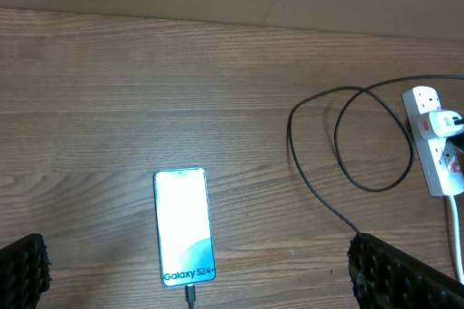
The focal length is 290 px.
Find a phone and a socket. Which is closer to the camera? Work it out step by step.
Phone: pixel (181, 197), depth ≈ 42.1 cm
Socket: pixel (438, 158), depth ≈ 52.7 cm
Depths: 42.1 < 52.7
Answer: phone
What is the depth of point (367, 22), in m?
0.553
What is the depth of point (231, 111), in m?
0.480
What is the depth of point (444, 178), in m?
0.521
